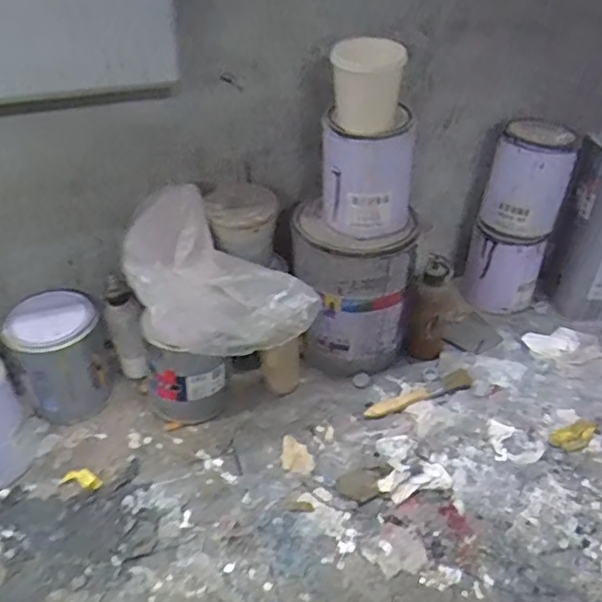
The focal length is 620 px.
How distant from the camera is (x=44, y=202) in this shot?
752 mm

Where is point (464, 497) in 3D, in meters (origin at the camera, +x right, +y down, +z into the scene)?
(0.182, 0.219, 0.697)

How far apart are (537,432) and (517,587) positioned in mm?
208

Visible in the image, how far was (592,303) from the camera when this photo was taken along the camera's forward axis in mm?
913

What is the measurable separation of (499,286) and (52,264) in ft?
2.03

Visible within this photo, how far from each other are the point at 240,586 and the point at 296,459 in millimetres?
161

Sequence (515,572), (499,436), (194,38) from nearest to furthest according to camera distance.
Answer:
(515,572)
(194,38)
(499,436)

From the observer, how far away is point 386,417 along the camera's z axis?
788 mm

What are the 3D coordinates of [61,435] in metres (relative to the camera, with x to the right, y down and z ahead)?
(-0.298, 0.167, 0.777)

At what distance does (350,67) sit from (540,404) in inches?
19.16

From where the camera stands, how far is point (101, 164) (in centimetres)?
74.7

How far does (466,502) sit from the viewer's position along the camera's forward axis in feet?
2.27

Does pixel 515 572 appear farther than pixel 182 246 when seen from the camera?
No

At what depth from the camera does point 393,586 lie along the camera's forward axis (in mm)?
623

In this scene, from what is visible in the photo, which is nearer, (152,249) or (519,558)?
(519,558)

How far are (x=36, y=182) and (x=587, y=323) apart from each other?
30.85 inches

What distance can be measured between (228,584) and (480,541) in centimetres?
26.4

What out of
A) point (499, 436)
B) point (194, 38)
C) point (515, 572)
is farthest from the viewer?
point (499, 436)

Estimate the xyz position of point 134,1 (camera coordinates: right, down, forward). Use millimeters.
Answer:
(-158, -285, 595)

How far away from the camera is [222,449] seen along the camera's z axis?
75.3 cm

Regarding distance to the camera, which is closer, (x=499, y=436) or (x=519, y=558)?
(x=519, y=558)

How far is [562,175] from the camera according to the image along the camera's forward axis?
2.778ft

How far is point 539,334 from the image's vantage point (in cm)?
89.4
